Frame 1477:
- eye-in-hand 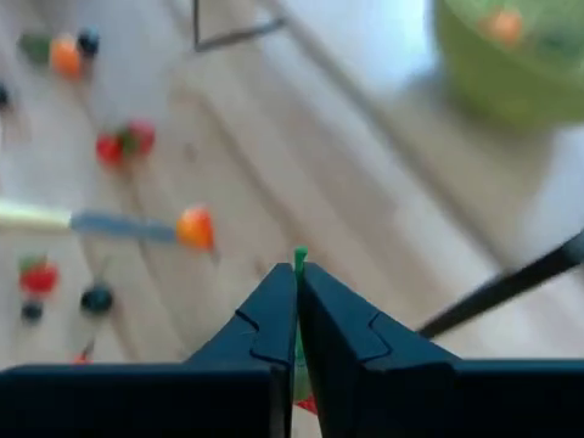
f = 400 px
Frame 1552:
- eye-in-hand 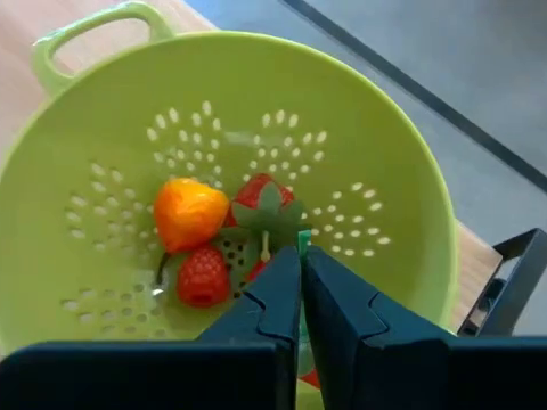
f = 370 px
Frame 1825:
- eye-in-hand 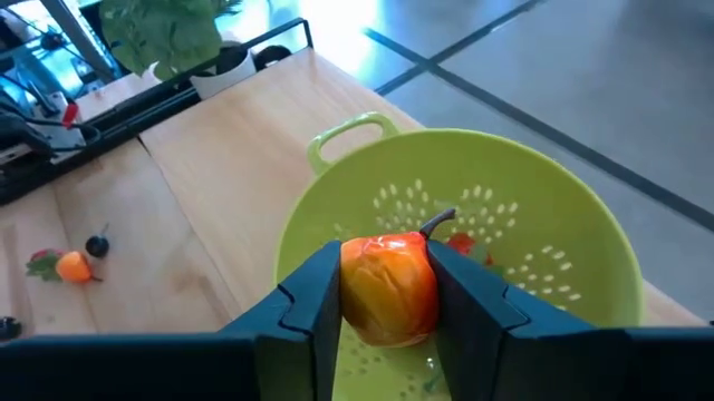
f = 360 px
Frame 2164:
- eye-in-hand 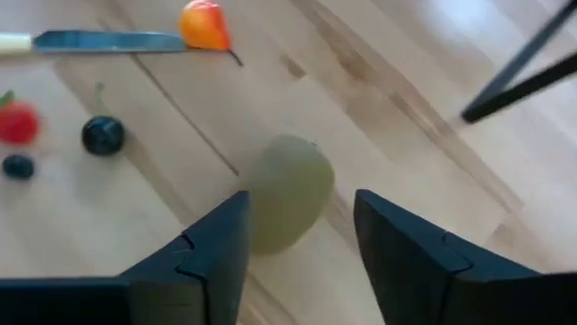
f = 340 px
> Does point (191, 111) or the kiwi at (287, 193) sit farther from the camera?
point (191, 111)
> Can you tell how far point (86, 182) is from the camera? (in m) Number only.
0.200
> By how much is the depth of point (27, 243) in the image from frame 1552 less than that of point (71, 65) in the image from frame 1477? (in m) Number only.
0.296
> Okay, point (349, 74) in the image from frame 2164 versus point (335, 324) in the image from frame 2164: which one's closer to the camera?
point (335, 324) in the image from frame 2164
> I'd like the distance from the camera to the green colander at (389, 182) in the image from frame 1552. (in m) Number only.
0.153
